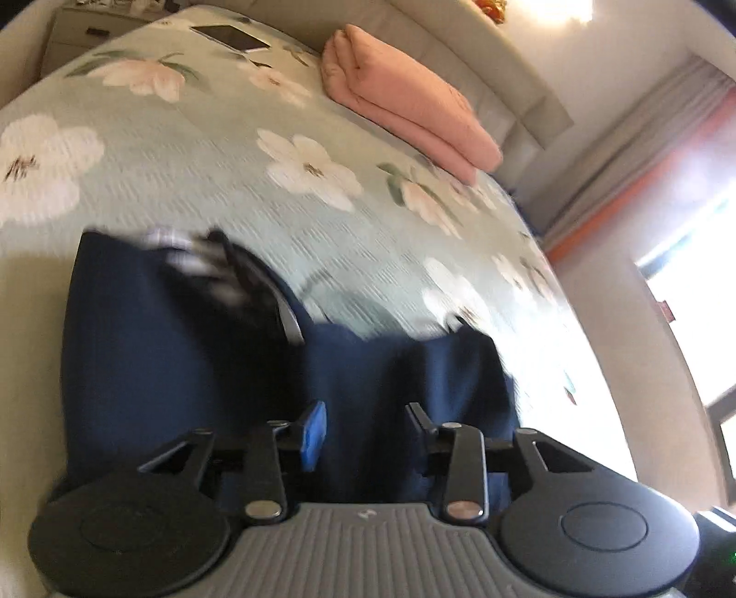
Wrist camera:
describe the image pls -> A wrist camera looks over a black and grey gripper at a dark navy garment lying on a bed, with a folded pink blanket near the headboard and a bright window on the right.
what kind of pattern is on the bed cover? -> It has large pale flowers with some green leaves on a light green-grey background.
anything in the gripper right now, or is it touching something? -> The jaws are open with nothing clearly gripped, though they're right at the navy fabric and I can't tell if they're touching it.
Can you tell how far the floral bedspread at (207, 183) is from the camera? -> Estimated at 32 cm.
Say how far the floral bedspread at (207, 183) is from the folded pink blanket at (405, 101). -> I'd say 73 cm.
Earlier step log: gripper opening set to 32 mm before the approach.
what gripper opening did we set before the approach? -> It was set to 32 mm.
